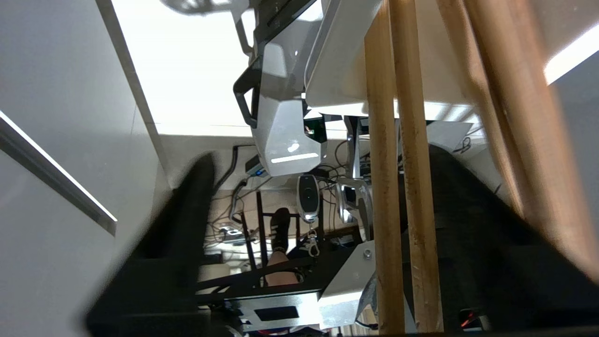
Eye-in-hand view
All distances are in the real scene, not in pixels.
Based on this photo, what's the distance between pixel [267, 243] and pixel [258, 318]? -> 1.313 metres
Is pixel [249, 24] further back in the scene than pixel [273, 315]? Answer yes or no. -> Yes
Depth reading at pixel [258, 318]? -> 0.404 metres
